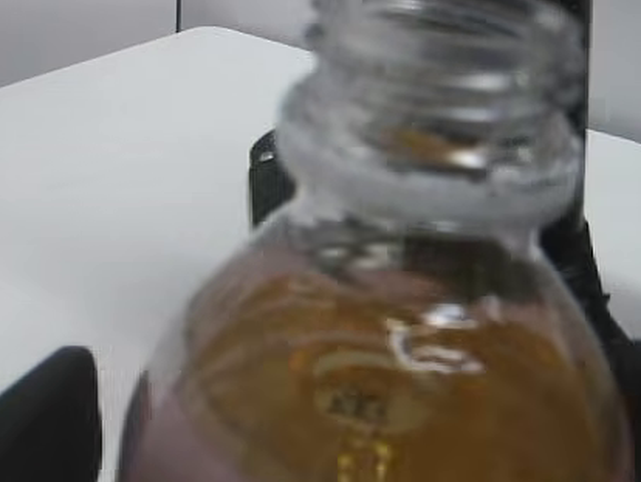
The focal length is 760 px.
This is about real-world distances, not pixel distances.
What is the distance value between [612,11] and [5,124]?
1.541 ft

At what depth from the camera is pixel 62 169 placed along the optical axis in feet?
1.551

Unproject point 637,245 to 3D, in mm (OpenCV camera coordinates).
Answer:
(196, 3, 472)

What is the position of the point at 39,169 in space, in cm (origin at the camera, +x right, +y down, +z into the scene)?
(-17.1, -4.4, 46.9)

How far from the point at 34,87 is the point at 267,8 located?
280 mm

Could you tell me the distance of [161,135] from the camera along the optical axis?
1.752ft

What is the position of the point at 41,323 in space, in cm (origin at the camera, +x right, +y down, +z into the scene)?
(-12.4, 3.6, 34.9)

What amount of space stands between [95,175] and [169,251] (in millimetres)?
94

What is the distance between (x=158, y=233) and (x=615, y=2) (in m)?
0.416

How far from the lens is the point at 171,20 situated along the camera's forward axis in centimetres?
83.1

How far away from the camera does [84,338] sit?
344 millimetres

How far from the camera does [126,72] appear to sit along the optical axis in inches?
24.66

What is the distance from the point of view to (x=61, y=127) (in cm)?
52.1

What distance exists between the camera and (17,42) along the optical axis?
0.682 meters

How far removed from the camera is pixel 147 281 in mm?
386

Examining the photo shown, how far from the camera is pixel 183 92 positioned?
1.995ft
